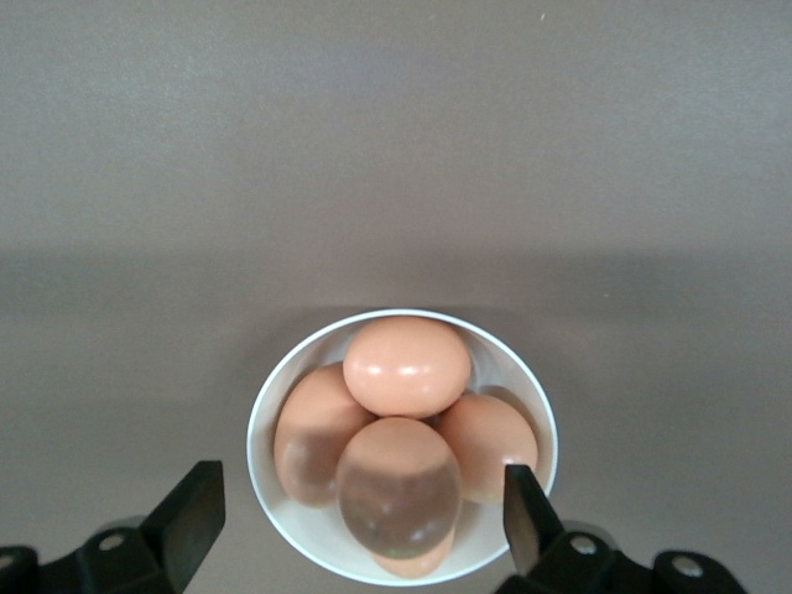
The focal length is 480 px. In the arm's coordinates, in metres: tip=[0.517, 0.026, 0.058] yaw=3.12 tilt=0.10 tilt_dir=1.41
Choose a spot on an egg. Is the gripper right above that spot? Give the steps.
Egg: at (399, 486)
Where the gripper would land: (367, 473)
Gap right in the image ≈ 0.011 m
Gap up in the image ≈ -0.003 m
Image right, in the arm's axes = (cos(yaw), sin(yaw)) = (cos(3.12), sin(3.12)) = (-1.000, 0.022)
Image up, in the arm's axes = (-sin(yaw), cos(yaw)) = (-0.022, -1.000)
Move = gap right × image right + gap up × image up = 0.011 × (-1.000, 0.022) + (-0.003) × (-0.022, -1.000) = (-0.011, 0.003) m
Goal = tip + move = (0.517, 0.026) + (-0.011, 0.003) = (0.506, 0.029) m
Distance to move = √((-0.011)² + 0.003²) = 0.011 m
Lined up (within 0.02 m)? 0.011 < 0.02, so yes
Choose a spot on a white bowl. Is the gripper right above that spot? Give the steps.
White bowl: at (267, 416)
Where the gripper would land: (367, 473)
Gap right in the image ≈ -0.041 m
Gap up in the image ≈ 0.006 m
Image right, in the arm's axes = (cos(yaw), sin(yaw)) = (cos(3.12), sin(3.12)) = (-1.000, 0.022)
Image up, in the arm's axes = (-sin(yaw), cos(yaw)) = (-0.022, -1.000)
Move = gap right × image right + gap up × image up = -0.041 × (-1.000, 0.022) + 0.006 × (-0.022, -1.000) = (0.041, -0.007) m
Goal = tip + move = (0.517, 0.026) + (0.041, -0.007) = (0.558, 0.019) m
Distance to move = √(0.041² + (-0.007)²) = 0.042 m
Lined up (within 0.02 m)? 0.042 ≥ 0.02, so no
